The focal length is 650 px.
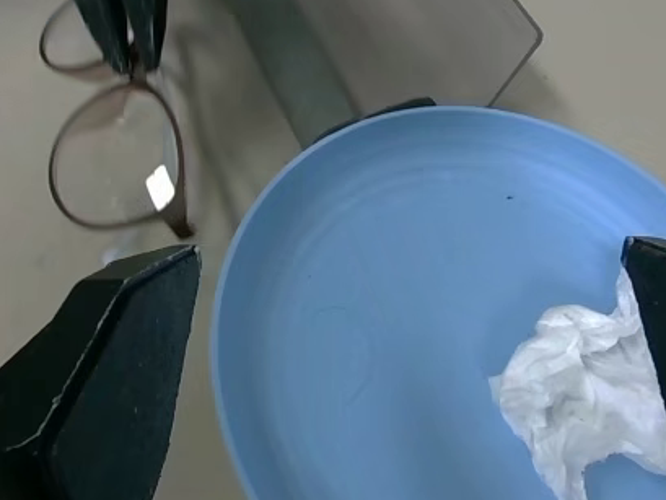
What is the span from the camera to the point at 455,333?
0.740 feet

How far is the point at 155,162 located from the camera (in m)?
0.24

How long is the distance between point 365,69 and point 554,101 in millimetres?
90

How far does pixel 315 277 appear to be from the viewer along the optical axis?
0.22 meters

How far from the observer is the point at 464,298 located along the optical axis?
0.760ft

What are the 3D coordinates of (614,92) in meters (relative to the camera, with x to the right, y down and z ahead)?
(0.135, -0.075, 0.299)

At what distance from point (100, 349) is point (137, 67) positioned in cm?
19.1

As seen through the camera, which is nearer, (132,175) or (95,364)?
(95,364)

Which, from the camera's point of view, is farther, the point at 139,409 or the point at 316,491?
the point at 316,491

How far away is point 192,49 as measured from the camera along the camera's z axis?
271 mm

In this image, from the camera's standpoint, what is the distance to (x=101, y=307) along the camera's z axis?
72mm

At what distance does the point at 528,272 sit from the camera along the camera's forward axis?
0.24 meters

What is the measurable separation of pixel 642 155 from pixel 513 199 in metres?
0.08

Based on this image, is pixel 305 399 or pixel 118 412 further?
pixel 305 399

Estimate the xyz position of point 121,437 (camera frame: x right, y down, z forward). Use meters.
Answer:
(-0.023, 0.020, 0.071)

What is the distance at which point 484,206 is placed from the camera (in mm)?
247

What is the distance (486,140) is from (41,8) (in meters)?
0.20

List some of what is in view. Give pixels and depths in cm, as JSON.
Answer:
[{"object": "crumpled tissue", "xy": [587, 394], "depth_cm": 20.5}]
